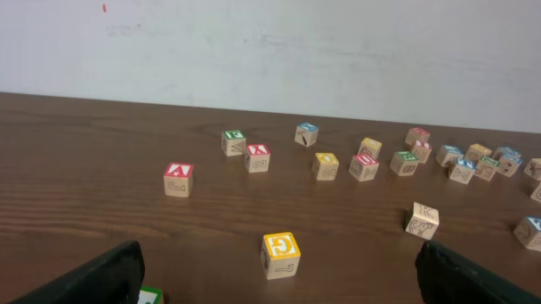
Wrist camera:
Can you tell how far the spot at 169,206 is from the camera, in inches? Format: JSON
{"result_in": 14}

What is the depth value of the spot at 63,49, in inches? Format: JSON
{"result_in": 21}

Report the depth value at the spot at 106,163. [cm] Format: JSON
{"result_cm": 41}

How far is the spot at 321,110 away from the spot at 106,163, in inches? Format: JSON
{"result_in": 17}

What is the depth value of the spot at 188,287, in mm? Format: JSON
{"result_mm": 260}

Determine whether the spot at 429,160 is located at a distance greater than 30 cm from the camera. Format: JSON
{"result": true}

